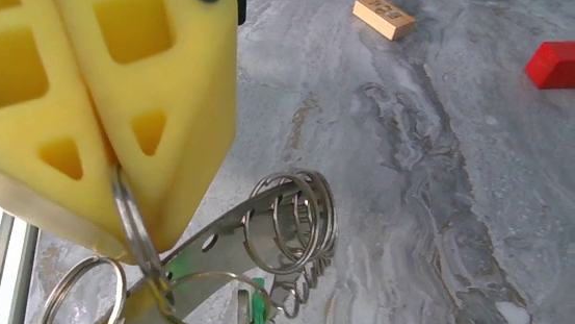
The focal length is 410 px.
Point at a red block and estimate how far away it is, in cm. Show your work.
Position in the image: (550, 69)
Edge pixels: (550, 42), (550, 88)
Size in pixels = 88 - 42 = 46 px
Actual size: about 3.9 cm
Distance from the camera = focal length * actual size / size in pixels = 410 * 3.9 / 46 = 34.8 cm
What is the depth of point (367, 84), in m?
0.368
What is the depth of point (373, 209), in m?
0.289
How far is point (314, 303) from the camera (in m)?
0.248
